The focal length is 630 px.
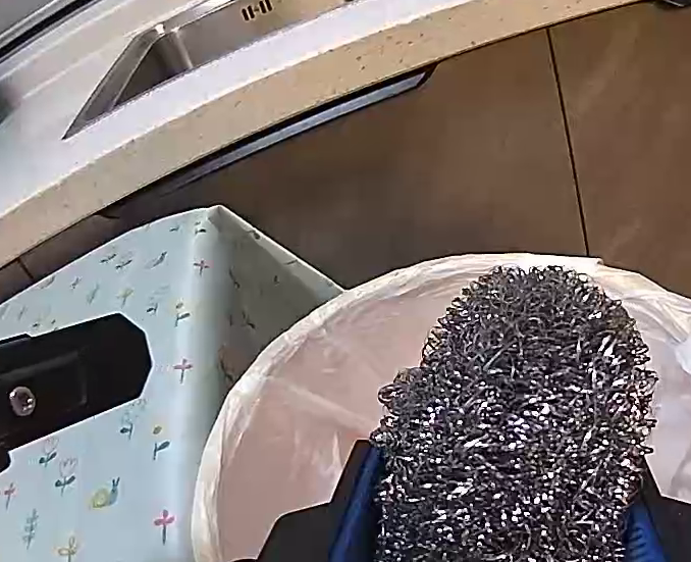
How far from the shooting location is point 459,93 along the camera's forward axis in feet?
1.640

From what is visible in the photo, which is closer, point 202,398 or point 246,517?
point 246,517

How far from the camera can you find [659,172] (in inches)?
22.50

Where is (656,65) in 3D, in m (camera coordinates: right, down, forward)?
(0.273, -0.201, 0.501)

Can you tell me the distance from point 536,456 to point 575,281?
0.121 feet

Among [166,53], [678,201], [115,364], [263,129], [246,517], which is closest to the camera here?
[115,364]

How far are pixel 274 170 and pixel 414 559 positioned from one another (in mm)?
452

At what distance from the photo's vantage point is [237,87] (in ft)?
1.515

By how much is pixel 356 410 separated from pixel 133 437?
129 millimetres

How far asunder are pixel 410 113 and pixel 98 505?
0.375 meters

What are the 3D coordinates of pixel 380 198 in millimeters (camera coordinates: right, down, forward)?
(30, -72, 551)

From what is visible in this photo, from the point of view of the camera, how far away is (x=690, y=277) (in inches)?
26.24

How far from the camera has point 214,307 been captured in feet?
1.270

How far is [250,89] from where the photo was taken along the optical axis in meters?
0.462

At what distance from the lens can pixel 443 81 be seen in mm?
492

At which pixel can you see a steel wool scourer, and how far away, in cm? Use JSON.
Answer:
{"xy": [513, 430], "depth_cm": 8.8}

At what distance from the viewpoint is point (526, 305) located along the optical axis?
105 millimetres

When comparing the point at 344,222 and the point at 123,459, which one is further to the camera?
the point at 344,222
